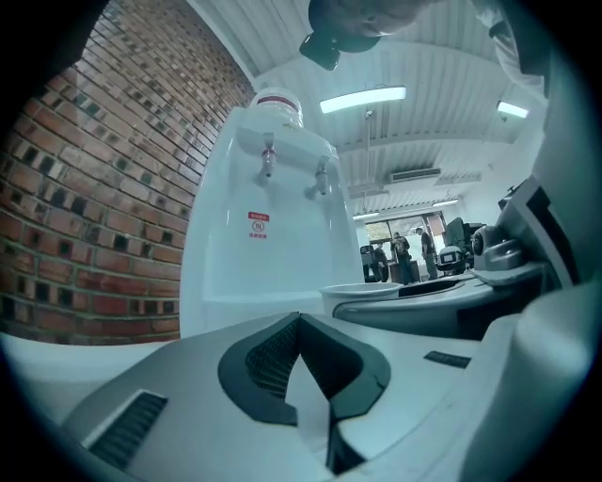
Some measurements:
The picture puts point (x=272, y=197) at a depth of 24.0cm.
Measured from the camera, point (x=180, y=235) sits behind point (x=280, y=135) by 18.6cm.
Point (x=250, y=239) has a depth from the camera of 19.8cm.
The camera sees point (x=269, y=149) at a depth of 20.4cm.
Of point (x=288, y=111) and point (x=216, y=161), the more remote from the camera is point (x=288, y=111).
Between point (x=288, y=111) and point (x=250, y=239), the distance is 47.6cm.
